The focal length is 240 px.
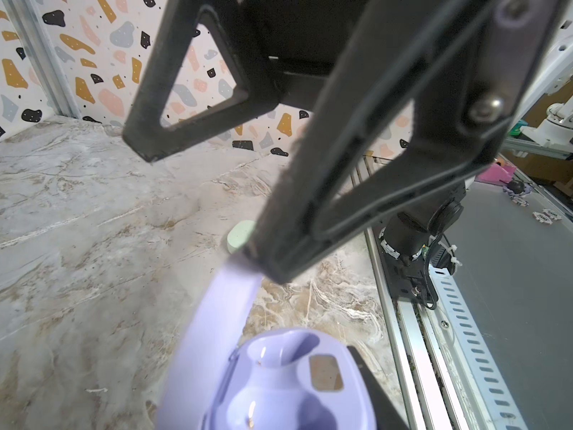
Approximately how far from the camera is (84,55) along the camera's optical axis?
56.7cm

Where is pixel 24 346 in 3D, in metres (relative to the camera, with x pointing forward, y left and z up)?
(0.240, 0.264, -0.124)

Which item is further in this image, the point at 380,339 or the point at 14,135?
the point at 14,135

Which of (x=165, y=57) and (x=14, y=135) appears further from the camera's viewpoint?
(x=14, y=135)

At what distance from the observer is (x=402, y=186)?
6.9cm

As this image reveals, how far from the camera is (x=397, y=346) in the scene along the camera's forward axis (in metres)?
0.295

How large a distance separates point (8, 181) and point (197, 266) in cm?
35.7

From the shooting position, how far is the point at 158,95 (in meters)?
0.101

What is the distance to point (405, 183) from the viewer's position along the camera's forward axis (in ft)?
0.228

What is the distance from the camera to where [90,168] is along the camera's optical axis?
1.502ft

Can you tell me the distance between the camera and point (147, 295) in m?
0.296

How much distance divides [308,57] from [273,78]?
26 millimetres

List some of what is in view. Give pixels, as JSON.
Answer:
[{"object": "mint case", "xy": [241, 234]}]

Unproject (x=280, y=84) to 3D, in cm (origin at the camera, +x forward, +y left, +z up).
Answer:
(13.3, 0.3, 6.5)

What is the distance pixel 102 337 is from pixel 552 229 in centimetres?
86.5

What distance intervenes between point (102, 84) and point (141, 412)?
0.679 meters

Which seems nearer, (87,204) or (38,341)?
(38,341)

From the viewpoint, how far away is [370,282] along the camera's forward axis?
0.361m
